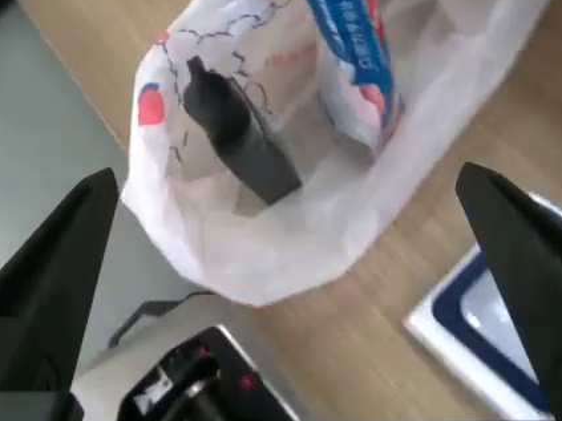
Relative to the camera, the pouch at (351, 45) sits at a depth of 25.8 cm.
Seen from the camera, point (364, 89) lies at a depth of 27.7 cm.
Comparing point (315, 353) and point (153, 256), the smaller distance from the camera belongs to point (315, 353).
